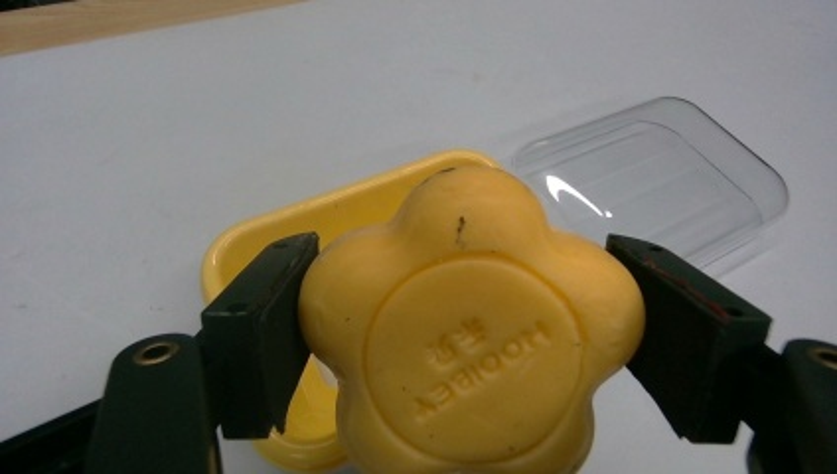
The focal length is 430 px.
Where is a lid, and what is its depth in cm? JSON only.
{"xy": [654, 178], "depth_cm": 24.3}
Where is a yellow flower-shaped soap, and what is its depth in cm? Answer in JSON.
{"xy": [474, 336], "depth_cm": 6.7}
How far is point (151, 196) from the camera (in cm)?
20.9
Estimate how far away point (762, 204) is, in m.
0.24
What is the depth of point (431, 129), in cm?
25.0
